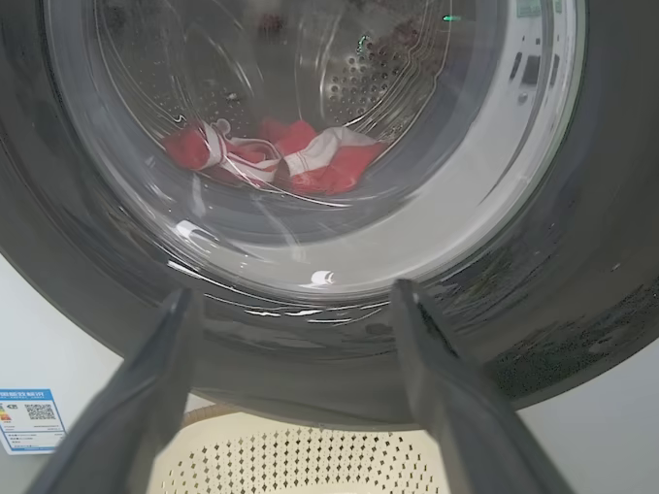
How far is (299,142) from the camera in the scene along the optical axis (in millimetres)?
426

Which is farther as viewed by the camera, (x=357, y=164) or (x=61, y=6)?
(x=357, y=164)

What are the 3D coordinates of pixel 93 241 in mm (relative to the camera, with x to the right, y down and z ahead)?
(-167, -4, 328)

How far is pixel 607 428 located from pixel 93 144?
2.275 ft

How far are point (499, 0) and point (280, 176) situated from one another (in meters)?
0.222

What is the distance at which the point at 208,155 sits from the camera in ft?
1.348

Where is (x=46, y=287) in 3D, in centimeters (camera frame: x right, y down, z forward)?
(-21.0, 3.1, 34.4)

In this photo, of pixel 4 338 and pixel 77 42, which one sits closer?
pixel 77 42

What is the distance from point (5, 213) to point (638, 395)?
0.799 metres

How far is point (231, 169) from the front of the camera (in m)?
0.420

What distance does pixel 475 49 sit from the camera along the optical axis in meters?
0.340

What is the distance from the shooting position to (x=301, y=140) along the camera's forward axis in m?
0.425

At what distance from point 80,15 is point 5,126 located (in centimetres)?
8.5

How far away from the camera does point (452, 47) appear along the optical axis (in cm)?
35.0

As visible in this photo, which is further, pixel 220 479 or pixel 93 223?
pixel 220 479

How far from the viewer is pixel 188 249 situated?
0.372 meters

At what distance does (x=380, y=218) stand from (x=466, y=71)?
137mm

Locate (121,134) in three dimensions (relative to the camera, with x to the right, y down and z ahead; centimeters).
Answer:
(-15.2, -8.2, 33.5)

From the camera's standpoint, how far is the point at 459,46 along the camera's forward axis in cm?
34.5

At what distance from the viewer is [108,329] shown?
1.206ft

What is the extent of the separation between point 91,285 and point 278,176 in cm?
17.9
